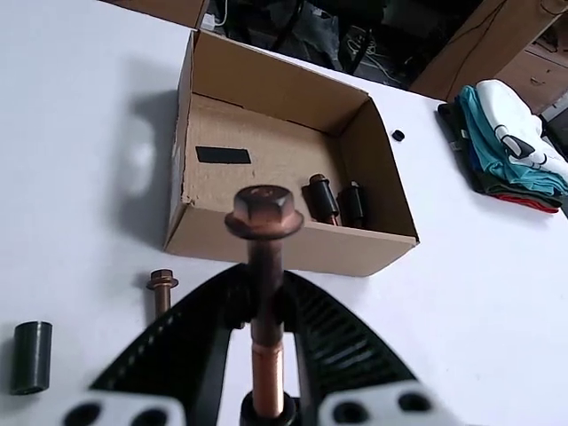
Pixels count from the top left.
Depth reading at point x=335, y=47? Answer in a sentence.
Point x=335, y=47 sits 292.4cm from the camera.
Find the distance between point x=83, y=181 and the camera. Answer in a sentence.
Looking through the camera, point x=83, y=181 is about 30.4cm away.
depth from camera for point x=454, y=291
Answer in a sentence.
Point x=454, y=291 sits 41.6cm from the camera.
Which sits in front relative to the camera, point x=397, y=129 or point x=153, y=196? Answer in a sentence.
Between point x=153, y=196 and point x=397, y=129, the nearer to the camera turns out to be point x=153, y=196.
